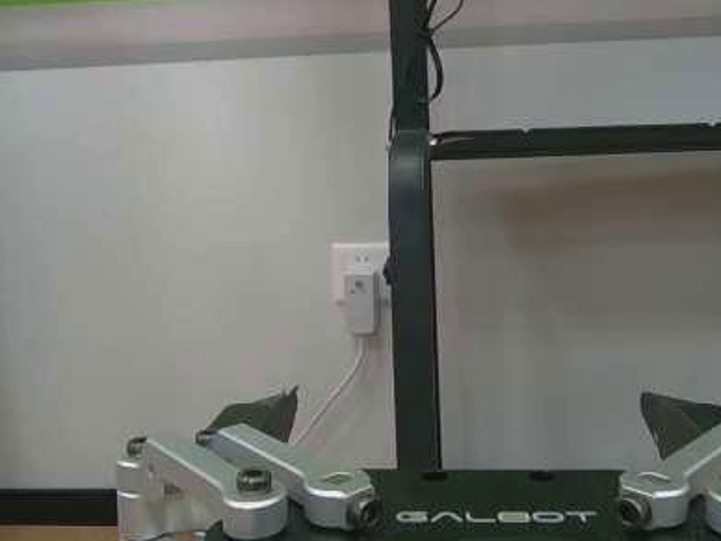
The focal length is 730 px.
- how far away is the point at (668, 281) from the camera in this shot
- Estimated at 96.6 cm.
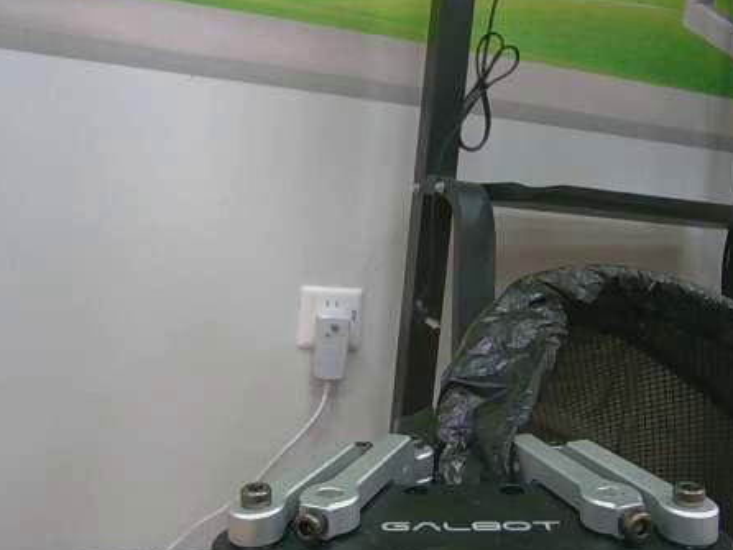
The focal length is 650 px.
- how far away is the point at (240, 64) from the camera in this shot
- Estimated at 83.2 cm.
